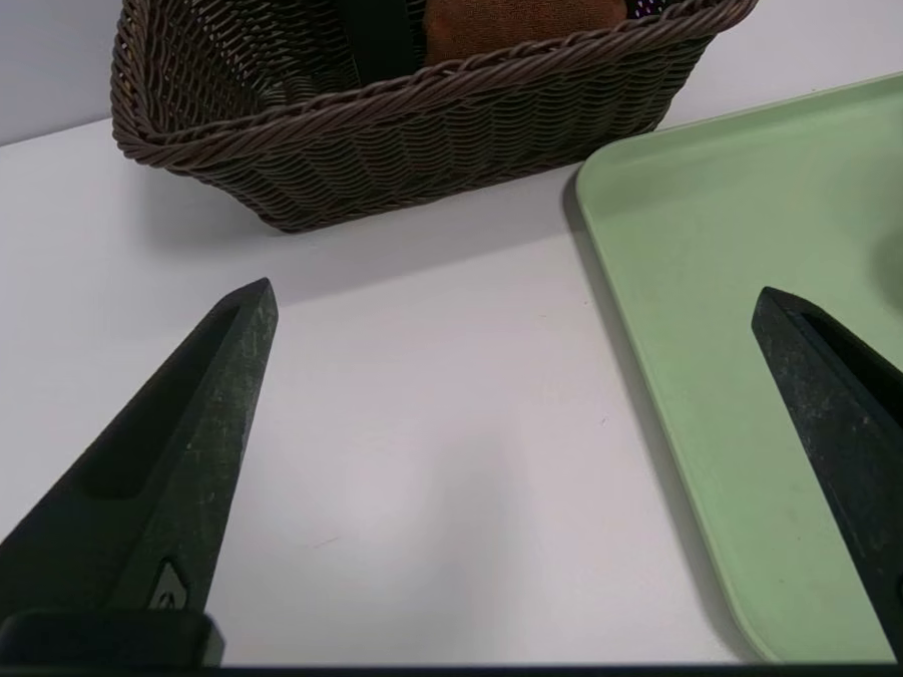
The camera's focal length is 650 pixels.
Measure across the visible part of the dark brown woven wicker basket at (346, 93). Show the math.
Real span ≈ 26.9 cm
Endpoints: (112, 93), (673, 93)
Span in the image = 673 − 112 = 561 px
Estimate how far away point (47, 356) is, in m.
0.352
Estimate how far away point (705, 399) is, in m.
0.276
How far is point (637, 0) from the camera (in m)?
0.370
